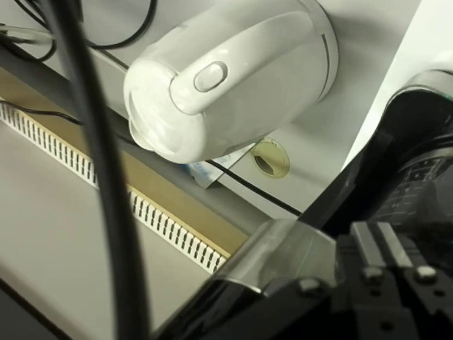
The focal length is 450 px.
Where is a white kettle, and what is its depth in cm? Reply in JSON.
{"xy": [238, 70], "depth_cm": 37.4}
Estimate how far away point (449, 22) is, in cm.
34.8
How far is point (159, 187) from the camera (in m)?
0.698
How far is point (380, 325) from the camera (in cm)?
9.8
